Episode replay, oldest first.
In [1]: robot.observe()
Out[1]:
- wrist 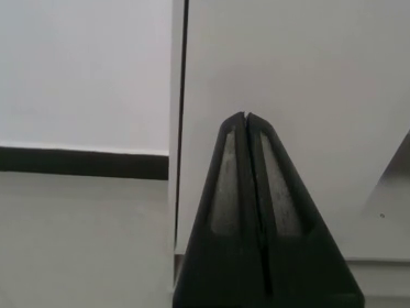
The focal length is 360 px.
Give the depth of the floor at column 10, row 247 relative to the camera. 63.7cm.
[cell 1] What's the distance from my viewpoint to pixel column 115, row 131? 68.9cm.
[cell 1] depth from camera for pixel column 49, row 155 71.5cm.
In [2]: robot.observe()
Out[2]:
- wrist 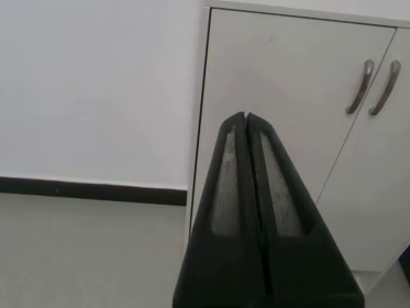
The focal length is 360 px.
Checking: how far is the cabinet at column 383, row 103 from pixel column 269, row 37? 20.2cm.
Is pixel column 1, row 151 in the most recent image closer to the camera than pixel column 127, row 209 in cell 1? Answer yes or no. No.
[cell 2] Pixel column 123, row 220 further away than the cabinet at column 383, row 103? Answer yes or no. Yes.
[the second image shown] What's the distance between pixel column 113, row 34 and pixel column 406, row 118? 56.7cm.
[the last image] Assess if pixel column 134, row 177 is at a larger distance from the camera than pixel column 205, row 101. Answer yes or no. Yes.
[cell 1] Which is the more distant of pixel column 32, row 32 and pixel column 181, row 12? Pixel column 32, row 32.
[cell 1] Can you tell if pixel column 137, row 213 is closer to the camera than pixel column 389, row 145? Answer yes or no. No.
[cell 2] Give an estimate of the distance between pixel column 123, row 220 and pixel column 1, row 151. 37.3cm.
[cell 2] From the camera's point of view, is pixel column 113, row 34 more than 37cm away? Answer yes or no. Yes.
